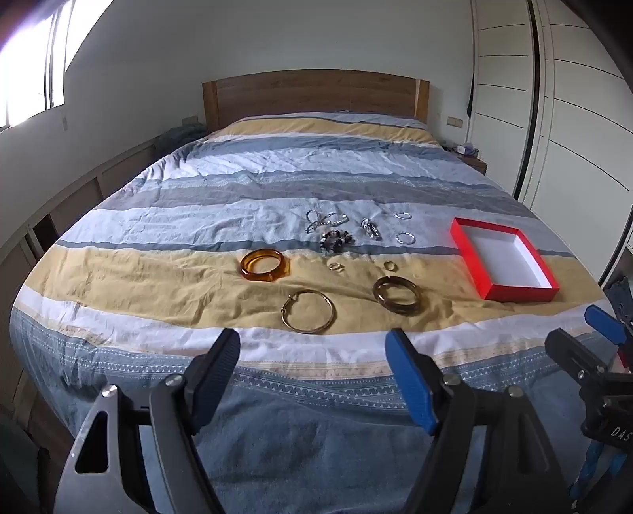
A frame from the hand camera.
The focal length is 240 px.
Operator: Please tell me whether pixel (508, 152) or pixel (214, 124) is farther from the camera.
Robot: pixel (214, 124)
Operator: Which of pixel (124, 300) and pixel (468, 137) is at the greater distance from the camera?
Robot: pixel (468, 137)
Operator: Pixel (484, 326) to pixel (502, 232), how far, in m? Round it. Leave out the unit.
Robot: 0.3
Operator: From where the camera stands, is pixel (502, 232) or pixel (484, 326) closer?
Robot: pixel (484, 326)
Operator: Give me the direct distance from pixel (213, 73) to pixel (214, 124). Measure in m. Round it. Leave out the unit.
Robot: 0.5
Operator: Depth of pixel (213, 73) from the viewer, in m? Round it. Leave out the unit.
Robot: 1.4
